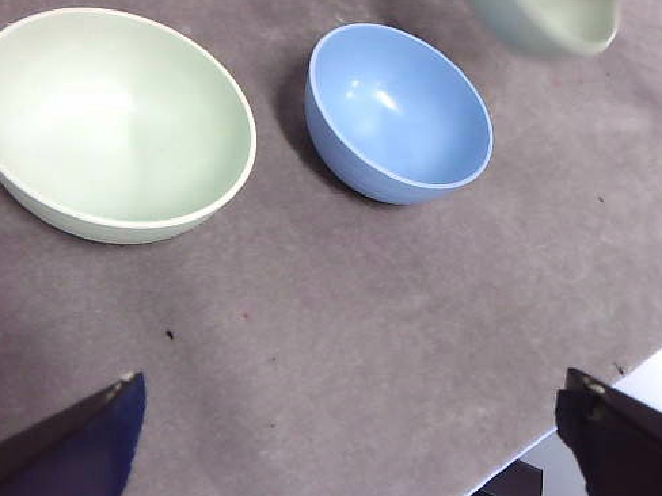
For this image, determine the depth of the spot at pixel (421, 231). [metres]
0.439 metres
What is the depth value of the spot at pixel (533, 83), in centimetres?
59.0 centimetres
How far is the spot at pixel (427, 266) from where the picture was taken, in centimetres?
42.5 centimetres
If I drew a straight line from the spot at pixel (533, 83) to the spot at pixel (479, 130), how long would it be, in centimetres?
19.2 centimetres
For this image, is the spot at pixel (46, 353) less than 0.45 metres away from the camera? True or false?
true
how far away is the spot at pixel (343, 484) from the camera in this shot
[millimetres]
324 millimetres
